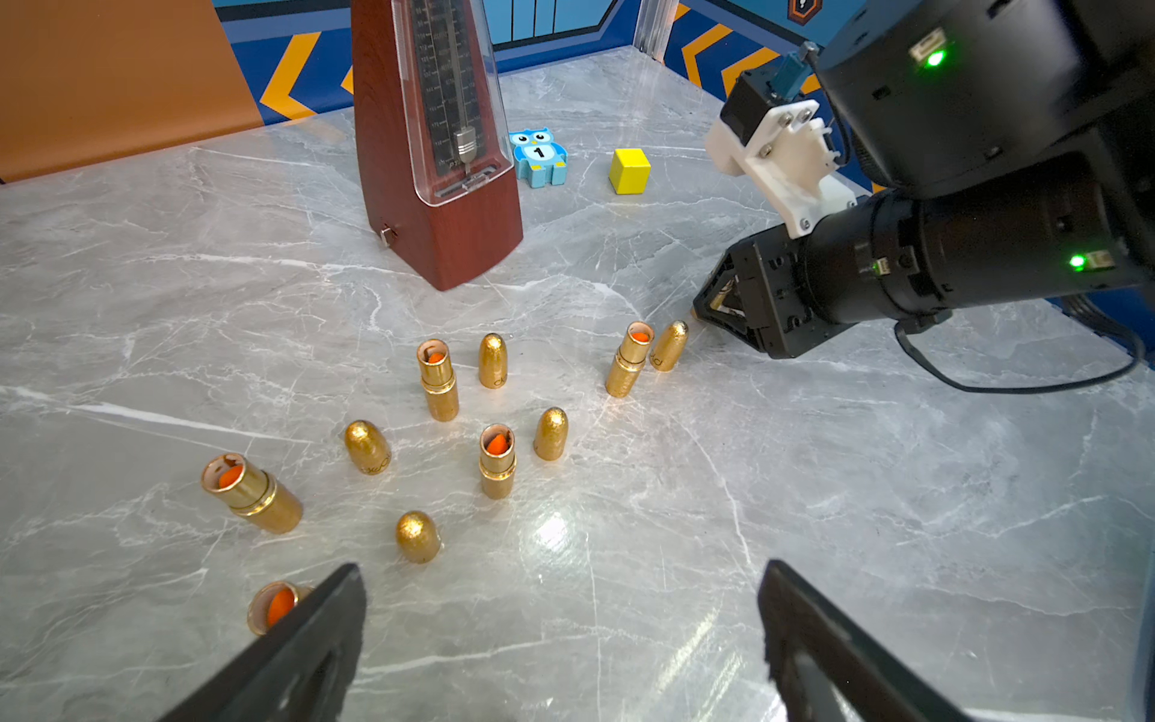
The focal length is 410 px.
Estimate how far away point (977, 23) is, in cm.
11.7
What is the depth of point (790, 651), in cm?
8.5
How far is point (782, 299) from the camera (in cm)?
22.4
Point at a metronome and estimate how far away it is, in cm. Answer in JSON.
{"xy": [435, 159], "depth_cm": 25.7}
